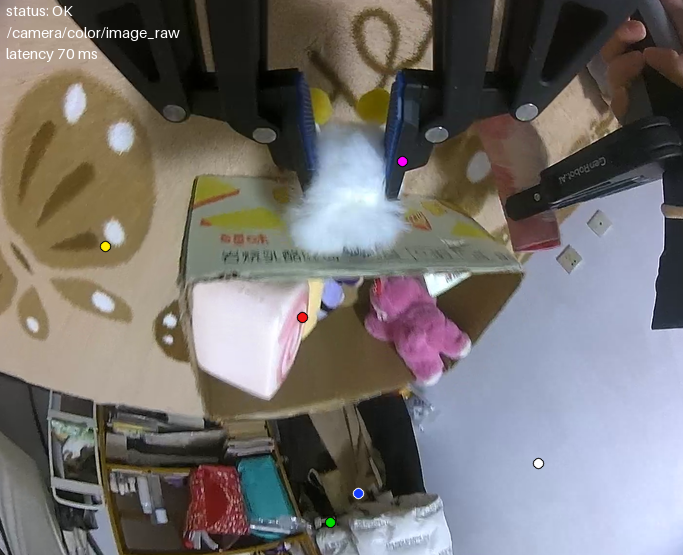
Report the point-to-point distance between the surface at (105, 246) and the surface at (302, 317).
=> 6.9 inches
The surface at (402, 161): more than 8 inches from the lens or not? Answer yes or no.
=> no
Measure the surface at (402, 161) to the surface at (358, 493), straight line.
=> 47.7 inches
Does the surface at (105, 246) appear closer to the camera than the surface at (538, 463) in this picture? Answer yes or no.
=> yes
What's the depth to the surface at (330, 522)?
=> 31.2 inches
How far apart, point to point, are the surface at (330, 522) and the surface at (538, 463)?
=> 31.8 inches
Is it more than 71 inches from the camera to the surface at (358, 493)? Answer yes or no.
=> no
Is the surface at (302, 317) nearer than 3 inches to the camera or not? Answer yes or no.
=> no
